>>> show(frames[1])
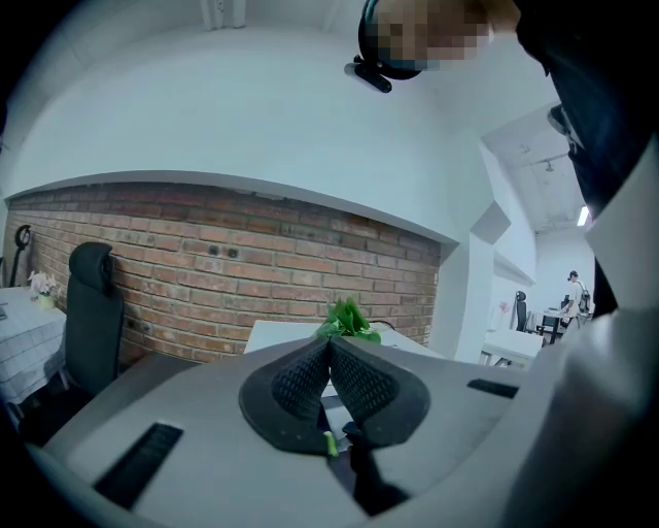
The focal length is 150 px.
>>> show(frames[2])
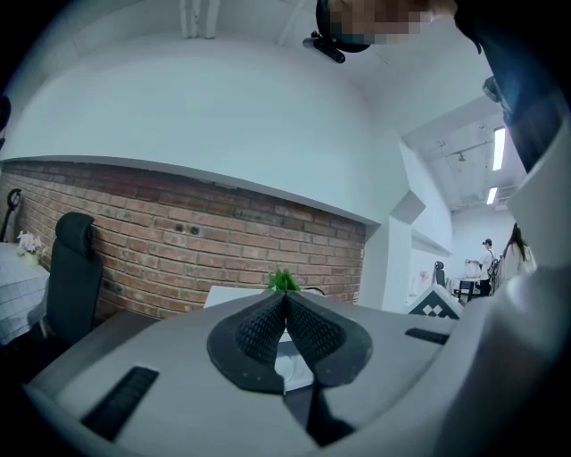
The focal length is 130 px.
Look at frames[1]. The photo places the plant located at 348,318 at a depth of 298 mm.
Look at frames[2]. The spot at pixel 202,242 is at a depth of 526 mm.
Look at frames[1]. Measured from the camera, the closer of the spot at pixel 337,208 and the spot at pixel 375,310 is the spot at pixel 337,208.
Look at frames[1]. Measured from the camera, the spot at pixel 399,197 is 557 mm away.
